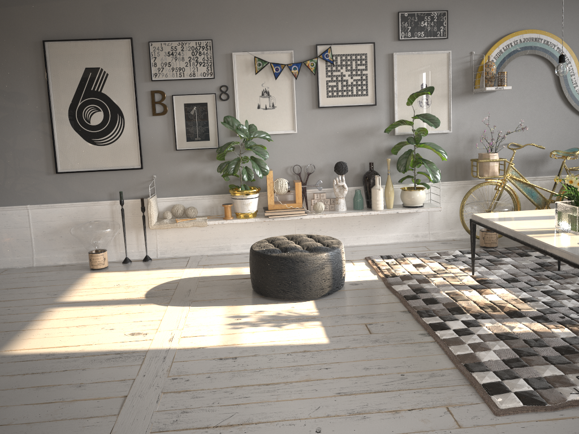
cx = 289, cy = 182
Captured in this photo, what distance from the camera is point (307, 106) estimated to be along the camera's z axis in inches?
193

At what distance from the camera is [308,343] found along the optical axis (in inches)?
113

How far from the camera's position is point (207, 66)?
15.6ft

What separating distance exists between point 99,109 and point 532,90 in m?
4.26

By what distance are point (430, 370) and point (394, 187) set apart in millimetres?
2720

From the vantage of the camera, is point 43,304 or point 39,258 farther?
point 39,258

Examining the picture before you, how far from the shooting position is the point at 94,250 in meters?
4.54

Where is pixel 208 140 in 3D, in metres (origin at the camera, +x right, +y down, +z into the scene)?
(-0.78, -0.41, 4.84)

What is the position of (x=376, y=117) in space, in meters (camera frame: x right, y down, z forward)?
(0.87, -0.65, 4.96)

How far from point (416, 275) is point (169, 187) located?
97.0 inches

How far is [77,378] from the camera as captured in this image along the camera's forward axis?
8.47 ft

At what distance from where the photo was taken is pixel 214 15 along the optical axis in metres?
4.73

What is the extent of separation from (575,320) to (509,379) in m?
0.92

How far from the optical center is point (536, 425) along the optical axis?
2.02 meters

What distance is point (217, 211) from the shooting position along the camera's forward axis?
16.2ft

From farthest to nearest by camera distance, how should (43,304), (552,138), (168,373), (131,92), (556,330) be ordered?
1. (552,138)
2. (131,92)
3. (43,304)
4. (556,330)
5. (168,373)

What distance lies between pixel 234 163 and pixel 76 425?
2675 mm

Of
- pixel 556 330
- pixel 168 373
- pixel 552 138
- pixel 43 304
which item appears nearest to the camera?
pixel 168 373

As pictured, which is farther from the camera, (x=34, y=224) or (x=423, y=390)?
(x=34, y=224)

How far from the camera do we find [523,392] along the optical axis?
86.9 inches

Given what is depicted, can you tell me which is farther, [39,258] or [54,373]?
[39,258]

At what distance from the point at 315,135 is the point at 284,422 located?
3.19 meters

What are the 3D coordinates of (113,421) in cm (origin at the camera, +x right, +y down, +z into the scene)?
(-77, 104, 219)
